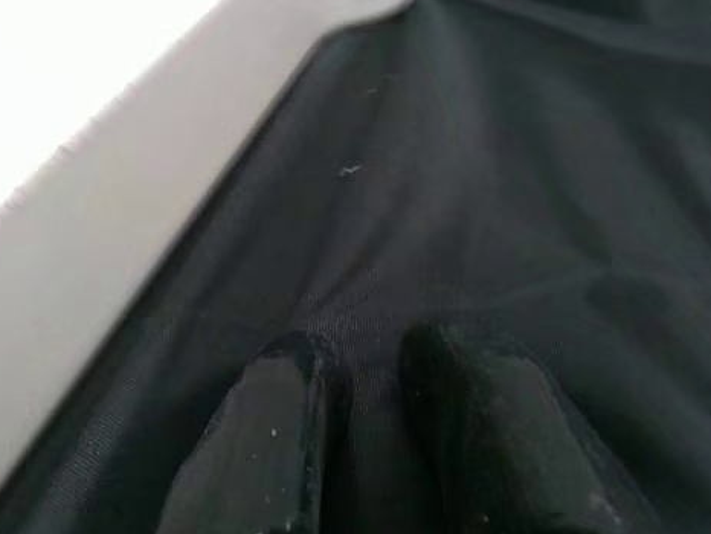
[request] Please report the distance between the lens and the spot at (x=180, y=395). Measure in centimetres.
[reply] 9.3
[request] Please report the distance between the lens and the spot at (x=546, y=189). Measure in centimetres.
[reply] 13.5
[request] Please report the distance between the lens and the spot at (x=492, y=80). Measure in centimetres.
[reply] 16.3
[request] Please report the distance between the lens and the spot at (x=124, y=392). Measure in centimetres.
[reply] 9.3
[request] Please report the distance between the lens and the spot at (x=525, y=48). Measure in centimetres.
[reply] 17.3
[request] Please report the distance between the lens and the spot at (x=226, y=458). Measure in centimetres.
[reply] 6.2
